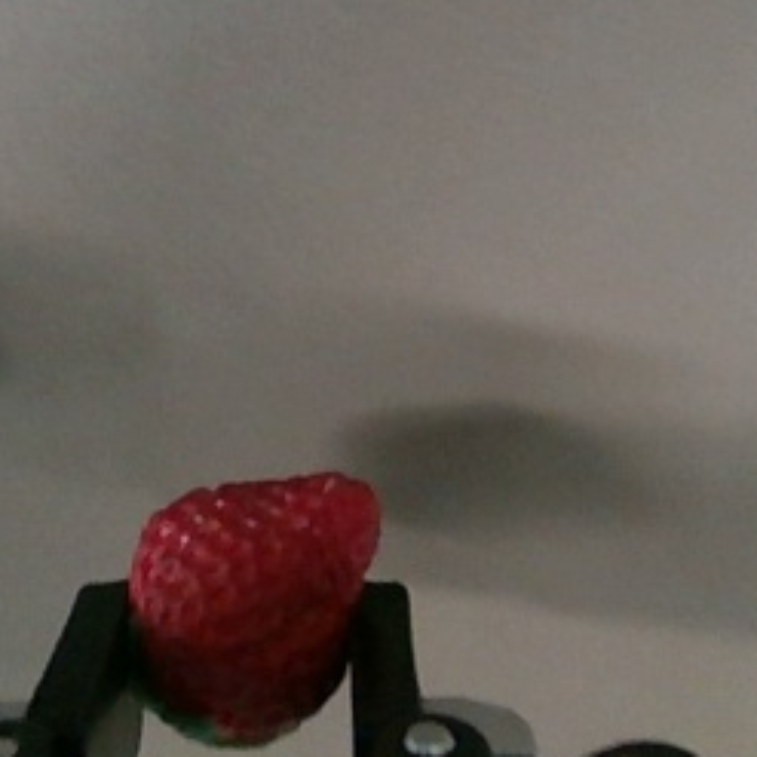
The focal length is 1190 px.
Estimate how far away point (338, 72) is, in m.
0.154
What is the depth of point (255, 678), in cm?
13.9
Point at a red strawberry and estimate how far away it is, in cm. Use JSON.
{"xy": [246, 571], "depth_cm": 14.0}
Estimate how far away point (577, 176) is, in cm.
14.9
